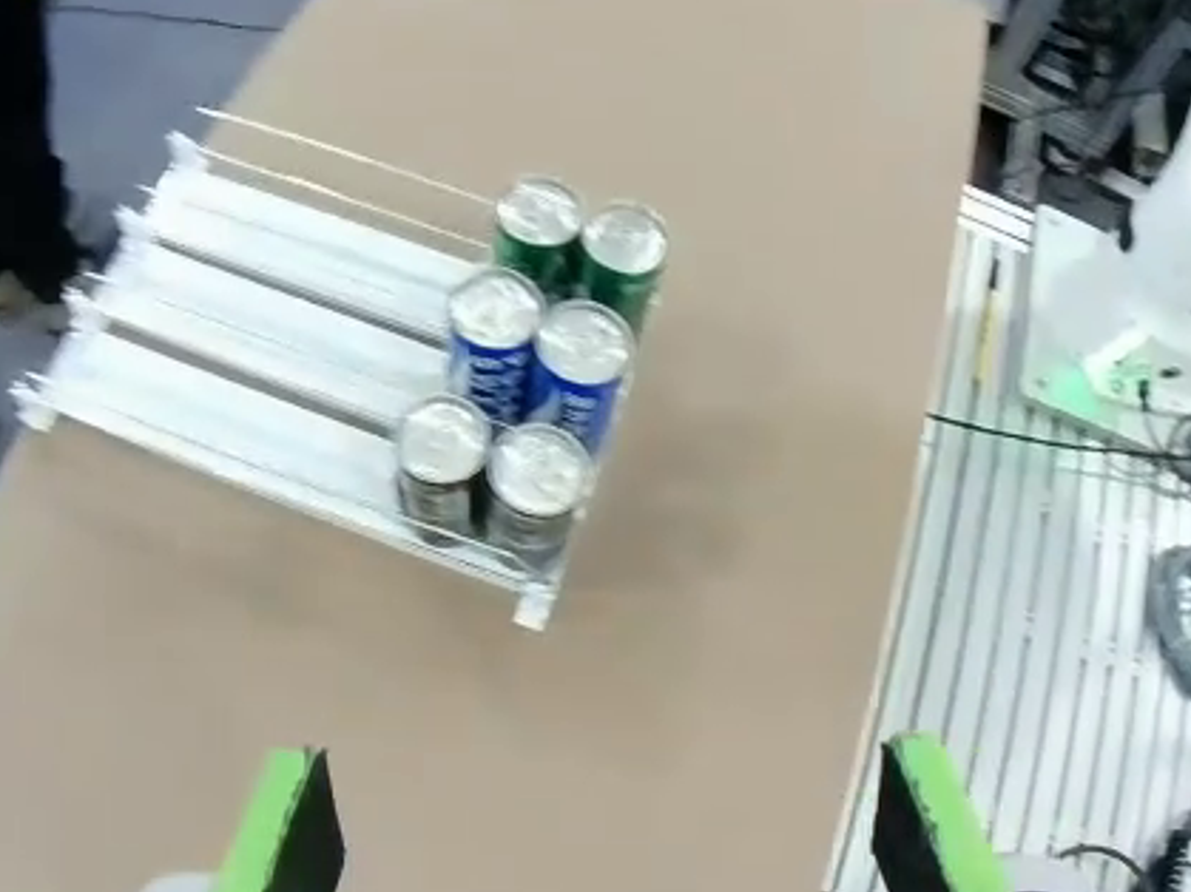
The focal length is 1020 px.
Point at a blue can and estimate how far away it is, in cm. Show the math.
Position in the image: (584, 342)
Opposite edges: (535, 358), (621, 387)
Apparent size = √((621 − 535)² + (387 − 358)²) = 91 px
Physical size ≈ 5.1 cm
Depth = focal length × physical size / apparent size = 1020 × 5.1 / 91 = 57.2 cm
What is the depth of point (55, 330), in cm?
160.0
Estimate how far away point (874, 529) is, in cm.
69.1
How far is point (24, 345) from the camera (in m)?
1.582
